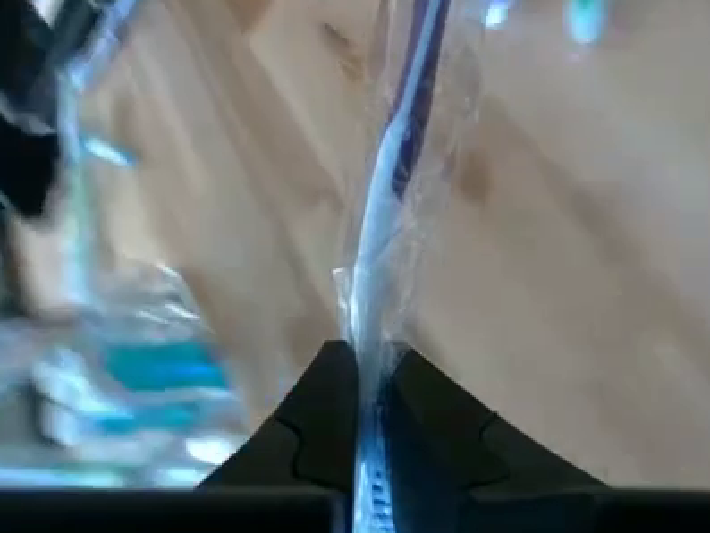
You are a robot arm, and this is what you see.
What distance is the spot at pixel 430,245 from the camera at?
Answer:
30 cm
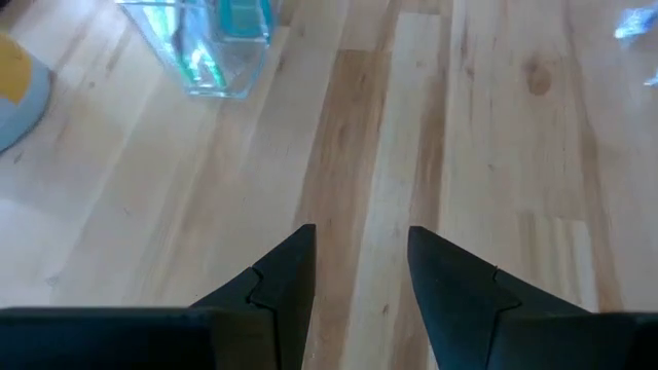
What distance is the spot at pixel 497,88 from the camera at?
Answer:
24 cm
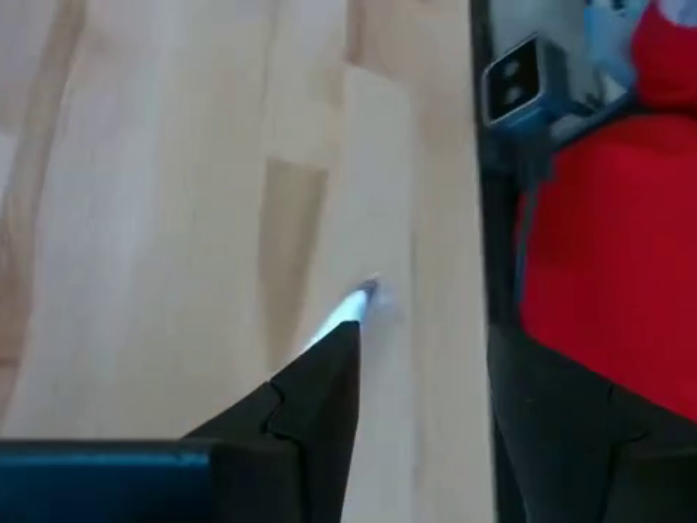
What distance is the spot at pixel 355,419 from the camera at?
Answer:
9 cm
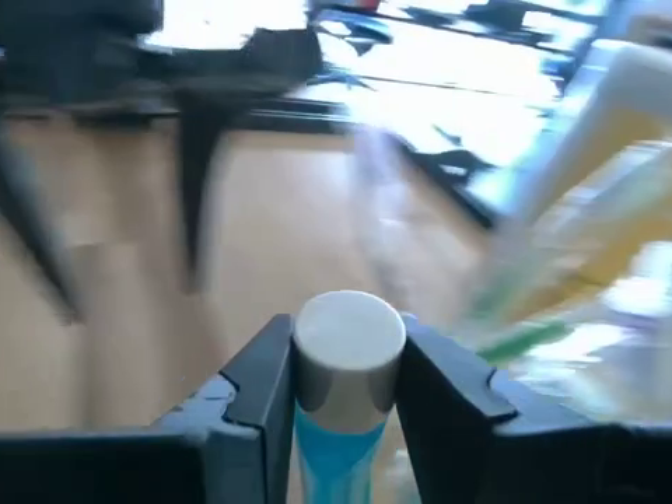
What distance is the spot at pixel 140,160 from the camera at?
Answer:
44 cm
